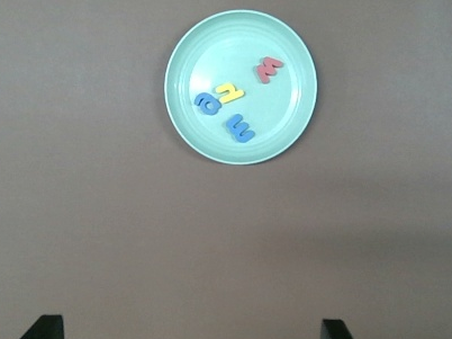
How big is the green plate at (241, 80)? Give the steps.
Actual size ≈ 19.8 cm
Edge pixels: (241, 10), (241, 163)
Size in the image = 163 - 10 = 153 px
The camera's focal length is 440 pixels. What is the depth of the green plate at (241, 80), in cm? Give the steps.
Distance = focal length * actual size / size in the image = 440 * 19.8 / 153 = 56.9 cm
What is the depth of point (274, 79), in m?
0.59
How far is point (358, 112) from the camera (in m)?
0.60
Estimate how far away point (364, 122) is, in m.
0.60
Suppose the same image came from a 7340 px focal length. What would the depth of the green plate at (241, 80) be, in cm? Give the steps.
Distance = focal length * actual size / size in the image = 7340 * 19.8 / 153 = 949.9 cm
